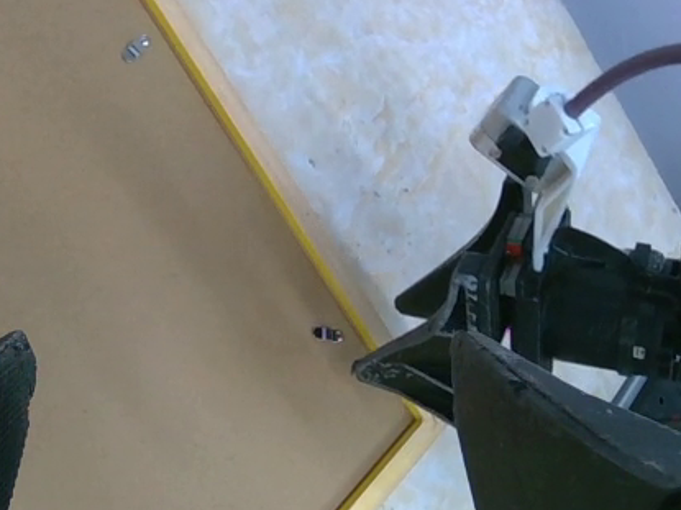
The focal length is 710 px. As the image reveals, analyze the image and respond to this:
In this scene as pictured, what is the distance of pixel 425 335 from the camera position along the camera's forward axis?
0.37 m

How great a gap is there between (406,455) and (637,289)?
0.625ft

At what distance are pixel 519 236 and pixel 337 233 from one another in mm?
155

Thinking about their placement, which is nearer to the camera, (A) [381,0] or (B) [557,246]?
(B) [557,246]

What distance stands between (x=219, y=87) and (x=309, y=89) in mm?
74

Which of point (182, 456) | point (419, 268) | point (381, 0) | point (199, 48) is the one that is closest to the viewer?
point (182, 456)

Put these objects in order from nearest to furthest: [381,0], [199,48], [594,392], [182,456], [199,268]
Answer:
[182,456]
[199,268]
[199,48]
[381,0]
[594,392]

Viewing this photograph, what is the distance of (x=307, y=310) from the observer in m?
0.44

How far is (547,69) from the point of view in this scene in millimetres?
670

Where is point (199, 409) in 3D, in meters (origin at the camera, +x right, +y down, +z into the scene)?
(-0.077, 0.084, 0.380)

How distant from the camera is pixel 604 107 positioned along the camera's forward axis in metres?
0.71

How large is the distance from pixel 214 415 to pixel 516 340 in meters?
0.16

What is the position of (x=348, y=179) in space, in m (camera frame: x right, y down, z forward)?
(0.004, -0.052, 0.493)

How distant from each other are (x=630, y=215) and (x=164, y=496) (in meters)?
0.52

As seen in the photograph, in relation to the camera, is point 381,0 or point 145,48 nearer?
point 145,48

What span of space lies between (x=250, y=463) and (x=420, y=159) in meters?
0.26

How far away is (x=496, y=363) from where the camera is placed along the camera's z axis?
0.13m

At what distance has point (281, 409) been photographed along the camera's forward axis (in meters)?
0.41

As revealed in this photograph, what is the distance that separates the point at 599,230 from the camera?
66.2 cm

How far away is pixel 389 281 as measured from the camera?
495 millimetres

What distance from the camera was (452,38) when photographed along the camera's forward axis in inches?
23.54

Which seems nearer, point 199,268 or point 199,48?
point 199,268

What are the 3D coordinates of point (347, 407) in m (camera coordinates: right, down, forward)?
(0.003, 0.094, 0.443)
